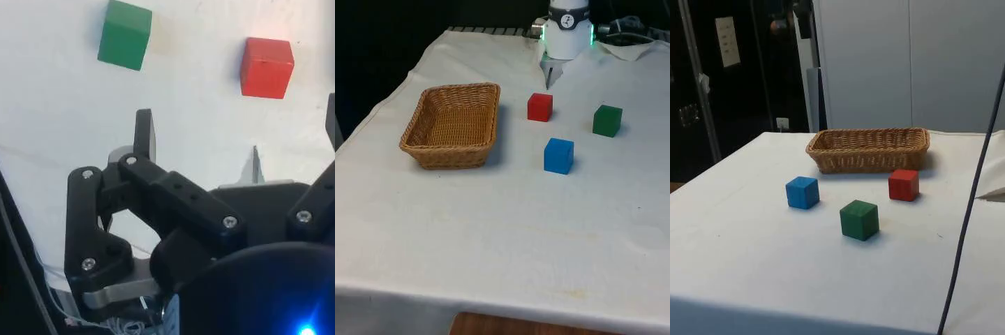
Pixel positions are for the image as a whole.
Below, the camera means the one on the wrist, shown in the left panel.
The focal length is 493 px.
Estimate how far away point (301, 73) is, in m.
0.61
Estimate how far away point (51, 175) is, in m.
0.75
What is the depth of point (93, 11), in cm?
56.2
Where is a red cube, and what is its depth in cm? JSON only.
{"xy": [266, 68], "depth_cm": 55.2}
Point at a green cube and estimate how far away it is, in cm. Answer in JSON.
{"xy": [125, 34], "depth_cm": 52.6}
